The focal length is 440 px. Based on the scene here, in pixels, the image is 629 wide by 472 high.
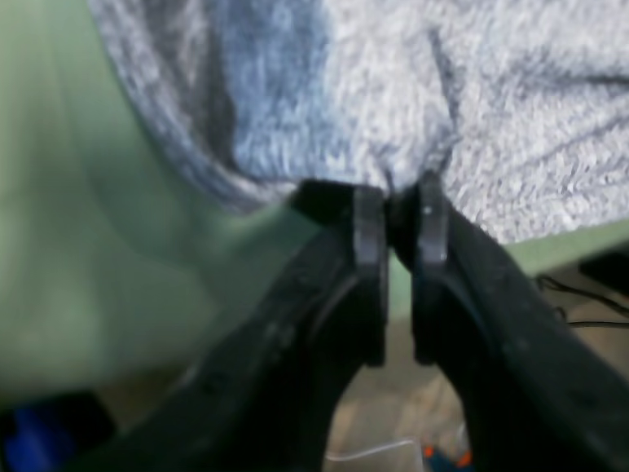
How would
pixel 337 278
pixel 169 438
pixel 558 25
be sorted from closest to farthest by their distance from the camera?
pixel 169 438, pixel 337 278, pixel 558 25

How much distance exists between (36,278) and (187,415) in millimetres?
106

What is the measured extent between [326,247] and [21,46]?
0.334ft

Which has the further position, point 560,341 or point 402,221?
point 402,221

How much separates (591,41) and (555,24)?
14 mm

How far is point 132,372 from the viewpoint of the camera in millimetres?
156

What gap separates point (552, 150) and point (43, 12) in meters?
0.150

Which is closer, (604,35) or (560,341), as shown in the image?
(560,341)

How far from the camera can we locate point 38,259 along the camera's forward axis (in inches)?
5.73

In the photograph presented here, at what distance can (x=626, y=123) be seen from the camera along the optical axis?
138 millimetres

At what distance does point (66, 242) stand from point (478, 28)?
0.446 ft

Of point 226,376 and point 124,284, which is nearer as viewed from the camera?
point 226,376

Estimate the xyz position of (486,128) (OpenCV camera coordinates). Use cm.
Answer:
(5.3, -3.4, 13.0)

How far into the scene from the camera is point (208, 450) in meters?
0.056

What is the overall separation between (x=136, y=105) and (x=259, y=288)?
0.210 ft

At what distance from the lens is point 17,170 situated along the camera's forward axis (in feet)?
0.460

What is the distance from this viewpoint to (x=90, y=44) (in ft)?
0.441

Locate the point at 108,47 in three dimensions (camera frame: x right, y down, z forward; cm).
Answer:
(-5.3, -5.0, 13.1)

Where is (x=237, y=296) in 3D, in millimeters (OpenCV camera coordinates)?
(-24, 20, 153)

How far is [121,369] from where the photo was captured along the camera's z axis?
0.156 metres

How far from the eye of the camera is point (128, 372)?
0.156 metres

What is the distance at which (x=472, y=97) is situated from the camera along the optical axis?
0.411 ft

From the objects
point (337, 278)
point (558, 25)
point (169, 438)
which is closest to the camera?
point (169, 438)
